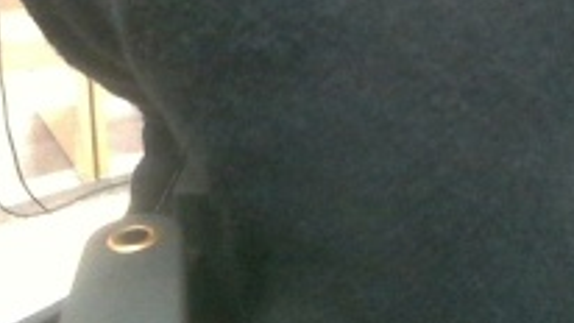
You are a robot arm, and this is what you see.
Operator: How far back from the lens is the surface at 104,123 (cm)? Number only.
Robot: 162
Operator: Has the surface at 40,54 got more than 320 centimeters of space between it and the camera?
Robot: Nope.
Operator: Depth to the surface at 93,112, please. [cm] Number only.
Robot: 158
Operator: Say which is more distant from the camera: the surface at 29,26 or the surface at 57,199.
Robot: surface at 57,199
Operator: Checking: how far is the surface at 40,285 from my camera right now (cm)? Number only.
Robot: 43
